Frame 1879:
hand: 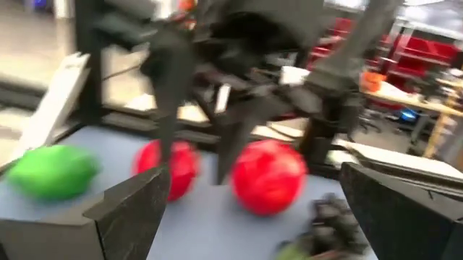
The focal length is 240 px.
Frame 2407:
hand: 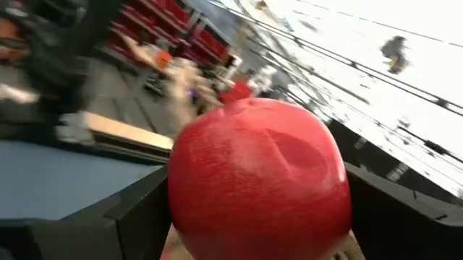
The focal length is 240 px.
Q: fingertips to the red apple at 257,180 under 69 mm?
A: Yes.
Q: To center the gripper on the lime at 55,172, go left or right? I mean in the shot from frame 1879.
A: left
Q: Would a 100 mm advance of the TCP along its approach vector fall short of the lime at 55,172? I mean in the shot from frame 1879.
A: No.
